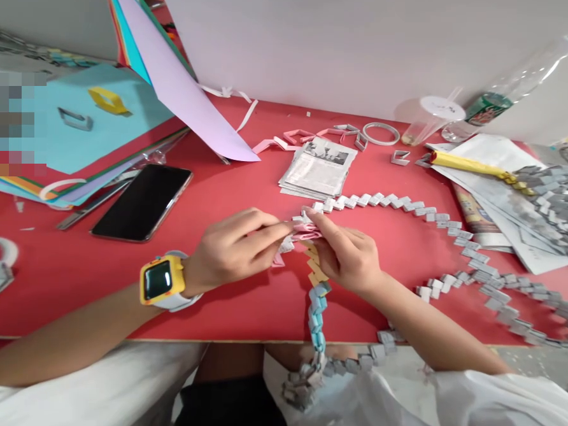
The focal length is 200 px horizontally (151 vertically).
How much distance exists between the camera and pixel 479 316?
263 mm

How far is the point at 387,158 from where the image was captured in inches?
15.97

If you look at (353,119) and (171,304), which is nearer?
(171,304)

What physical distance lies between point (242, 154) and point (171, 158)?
0.383ft

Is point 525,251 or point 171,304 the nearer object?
point 171,304

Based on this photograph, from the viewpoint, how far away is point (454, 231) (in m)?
0.30

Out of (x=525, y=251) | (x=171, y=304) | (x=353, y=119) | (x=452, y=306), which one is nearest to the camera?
(x=171, y=304)

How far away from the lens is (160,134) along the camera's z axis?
1.280 ft

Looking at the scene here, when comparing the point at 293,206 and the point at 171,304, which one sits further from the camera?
the point at 293,206

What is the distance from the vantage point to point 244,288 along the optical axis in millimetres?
272

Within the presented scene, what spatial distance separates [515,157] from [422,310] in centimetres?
55.2

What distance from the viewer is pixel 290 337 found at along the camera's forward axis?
0.25 metres

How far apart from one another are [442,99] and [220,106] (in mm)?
452

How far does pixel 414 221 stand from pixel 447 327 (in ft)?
0.69

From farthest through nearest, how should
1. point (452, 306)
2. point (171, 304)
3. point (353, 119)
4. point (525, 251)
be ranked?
point (353, 119)
point (525, 251)
point (452, 306)
point (171, 304)

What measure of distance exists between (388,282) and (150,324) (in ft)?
0.92

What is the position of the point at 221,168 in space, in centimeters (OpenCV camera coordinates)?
(-10.9, -10.6, 37.1)

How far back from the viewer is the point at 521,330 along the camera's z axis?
0.764 ft

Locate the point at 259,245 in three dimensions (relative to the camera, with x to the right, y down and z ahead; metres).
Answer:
(-0.019, 0.035, 0.166)

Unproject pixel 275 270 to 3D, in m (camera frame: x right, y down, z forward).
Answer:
(-0.010, 0.108, 0.286)

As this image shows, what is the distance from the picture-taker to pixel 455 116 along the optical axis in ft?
1.11

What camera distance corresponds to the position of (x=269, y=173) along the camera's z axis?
1.224 feet

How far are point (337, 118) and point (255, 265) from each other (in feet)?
1.59
